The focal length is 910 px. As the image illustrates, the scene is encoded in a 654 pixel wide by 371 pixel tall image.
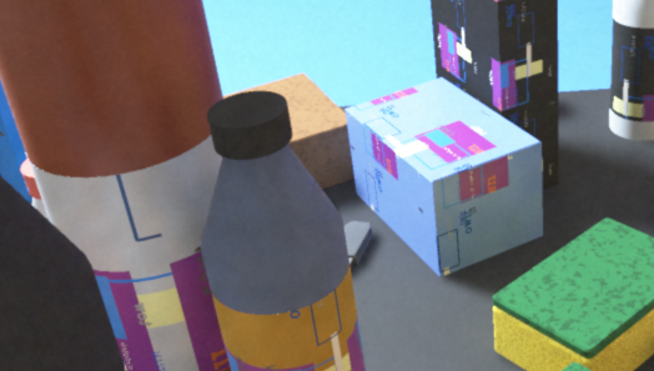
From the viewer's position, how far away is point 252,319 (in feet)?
1.162

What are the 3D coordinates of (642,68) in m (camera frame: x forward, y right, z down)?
(0.605, 0.210, -0.078)

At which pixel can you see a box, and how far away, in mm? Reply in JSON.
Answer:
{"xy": [447, 174], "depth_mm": 503}

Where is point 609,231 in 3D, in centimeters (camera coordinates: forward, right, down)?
(48.7, 15.1, 2.5)

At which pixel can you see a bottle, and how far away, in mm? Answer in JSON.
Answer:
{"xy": [282, 286], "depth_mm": 345}

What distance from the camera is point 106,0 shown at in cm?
33.3

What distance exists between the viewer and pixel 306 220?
344 mm

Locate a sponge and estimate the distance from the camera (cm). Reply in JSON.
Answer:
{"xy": [597, 304], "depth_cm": 43.9}

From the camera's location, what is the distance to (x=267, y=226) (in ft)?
1.112

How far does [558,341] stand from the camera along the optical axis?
1.399 feet

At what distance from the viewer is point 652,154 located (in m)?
0.616

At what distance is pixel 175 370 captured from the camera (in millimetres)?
421

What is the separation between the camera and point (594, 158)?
2.041 feet
